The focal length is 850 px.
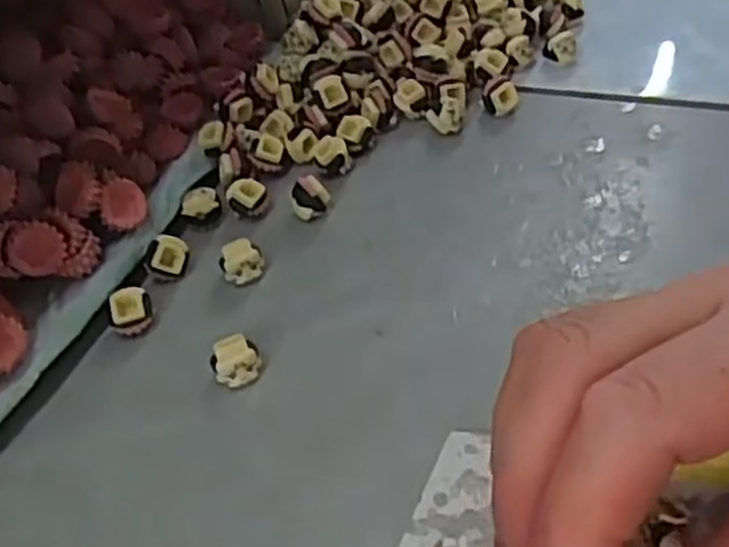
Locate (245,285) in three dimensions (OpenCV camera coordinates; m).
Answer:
(-0.045, 0.004, 0.325)

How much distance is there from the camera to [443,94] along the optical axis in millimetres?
369

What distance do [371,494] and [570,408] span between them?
4.03 inches

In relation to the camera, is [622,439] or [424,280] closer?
[622,439]

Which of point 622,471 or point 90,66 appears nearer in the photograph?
point 622,471

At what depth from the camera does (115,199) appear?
0.332 metres

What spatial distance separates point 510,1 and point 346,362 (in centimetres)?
22.2

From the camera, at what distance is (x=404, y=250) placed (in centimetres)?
32.3

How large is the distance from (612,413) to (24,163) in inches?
9.95

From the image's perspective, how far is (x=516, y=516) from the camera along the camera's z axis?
0.561 feet

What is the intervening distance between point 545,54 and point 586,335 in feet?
0.837

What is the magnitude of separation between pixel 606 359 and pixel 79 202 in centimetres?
22.2

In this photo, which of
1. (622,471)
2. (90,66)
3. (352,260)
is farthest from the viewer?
(90,66)

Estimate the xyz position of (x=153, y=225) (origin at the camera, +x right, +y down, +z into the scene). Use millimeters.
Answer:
(-84, -19, 341)

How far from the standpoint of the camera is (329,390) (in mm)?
283

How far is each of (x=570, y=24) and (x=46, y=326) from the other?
0.914 ft

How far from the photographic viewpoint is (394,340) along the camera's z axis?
294 millimetres

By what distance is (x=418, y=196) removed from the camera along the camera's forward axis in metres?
0.347

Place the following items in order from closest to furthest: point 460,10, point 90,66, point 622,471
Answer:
1. point 622,471
2. point 90,66
3. point 460,10

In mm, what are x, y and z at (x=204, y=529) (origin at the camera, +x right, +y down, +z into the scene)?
(-47, 75, 255)

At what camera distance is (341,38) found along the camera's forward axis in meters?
0.381

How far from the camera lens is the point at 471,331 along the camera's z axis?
0.954ft

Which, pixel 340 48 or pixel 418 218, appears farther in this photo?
pixel 340 48
